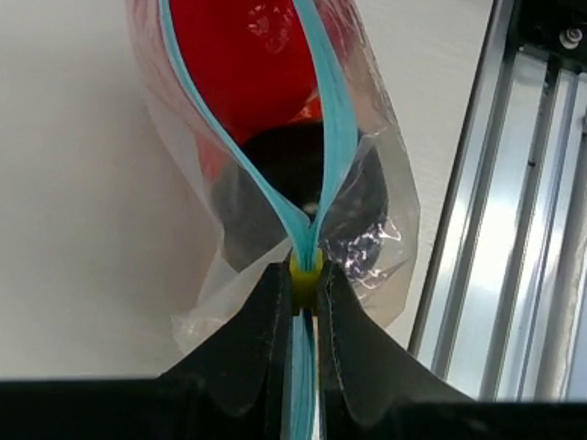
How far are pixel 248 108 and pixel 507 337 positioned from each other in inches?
8.45

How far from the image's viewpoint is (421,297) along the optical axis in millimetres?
316

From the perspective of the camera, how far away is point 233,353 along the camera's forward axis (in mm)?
90

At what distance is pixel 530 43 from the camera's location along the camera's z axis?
351mm

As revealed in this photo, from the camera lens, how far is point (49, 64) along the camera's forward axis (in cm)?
30.0

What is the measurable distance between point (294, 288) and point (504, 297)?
231 millimetres

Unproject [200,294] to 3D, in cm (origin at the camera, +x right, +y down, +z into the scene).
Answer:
(-4.4, 3.5, 28.0)

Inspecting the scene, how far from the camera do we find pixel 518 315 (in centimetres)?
32.4

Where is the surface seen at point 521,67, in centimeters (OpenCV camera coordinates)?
(14.0, -9.4, 35.7)

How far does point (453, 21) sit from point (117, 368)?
272mm

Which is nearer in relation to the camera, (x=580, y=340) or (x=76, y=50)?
(x=76, y=50)

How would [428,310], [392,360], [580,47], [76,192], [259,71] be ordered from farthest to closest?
1. [580,47]
2. [428,310]
3. [76,192]
4. [259,71]
5. [392,360]

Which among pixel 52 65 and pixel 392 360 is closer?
pixel 392 360

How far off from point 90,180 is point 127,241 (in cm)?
3.6

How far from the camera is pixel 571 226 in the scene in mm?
341

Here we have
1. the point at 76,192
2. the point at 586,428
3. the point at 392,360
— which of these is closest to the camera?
the point at 586,428

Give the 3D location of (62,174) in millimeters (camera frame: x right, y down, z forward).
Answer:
(-114, -22, 291)

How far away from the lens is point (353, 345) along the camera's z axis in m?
0.093

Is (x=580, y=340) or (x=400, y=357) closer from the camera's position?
(x=400, y=357)

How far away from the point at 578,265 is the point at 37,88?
1.014 feet

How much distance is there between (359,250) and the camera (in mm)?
170

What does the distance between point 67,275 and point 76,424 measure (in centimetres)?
26.7

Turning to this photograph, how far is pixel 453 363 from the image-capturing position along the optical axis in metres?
0.312
